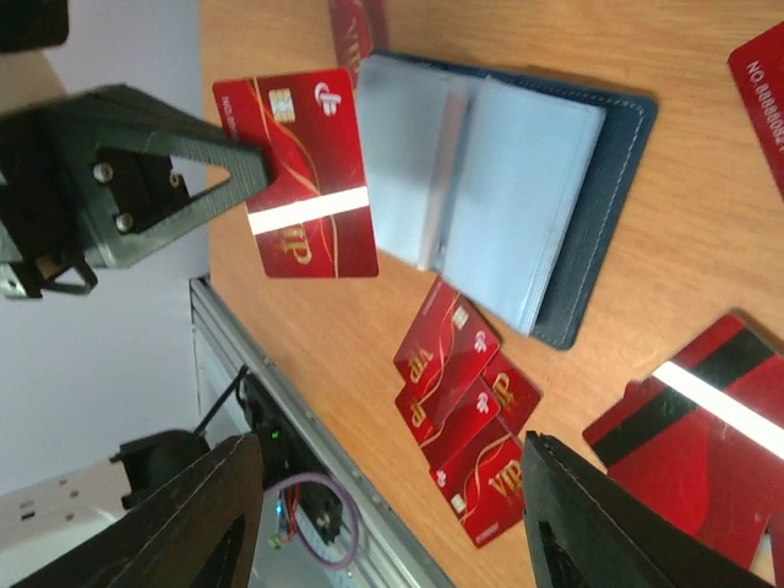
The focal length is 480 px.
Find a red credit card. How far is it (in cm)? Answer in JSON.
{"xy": [311, 226], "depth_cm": 19.8}
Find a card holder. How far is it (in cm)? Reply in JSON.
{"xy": [630, 113], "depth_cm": 16.5}
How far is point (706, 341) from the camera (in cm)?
16.2
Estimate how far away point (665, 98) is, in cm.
15.8
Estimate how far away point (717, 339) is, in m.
0.159
